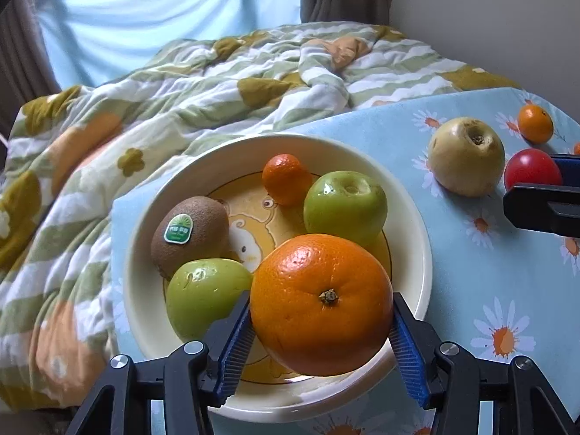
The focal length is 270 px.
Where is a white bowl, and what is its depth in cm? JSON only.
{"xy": [314, 396], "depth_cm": 11.5}
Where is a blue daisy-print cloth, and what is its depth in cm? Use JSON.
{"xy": [509, 292], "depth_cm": 17.1}
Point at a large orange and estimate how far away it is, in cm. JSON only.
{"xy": [321, 294], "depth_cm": 8.5}
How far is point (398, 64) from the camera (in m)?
0.73
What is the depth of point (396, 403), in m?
0.14
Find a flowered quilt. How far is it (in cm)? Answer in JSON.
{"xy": [376, 69], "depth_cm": 71.9}
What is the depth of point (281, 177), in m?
0.18
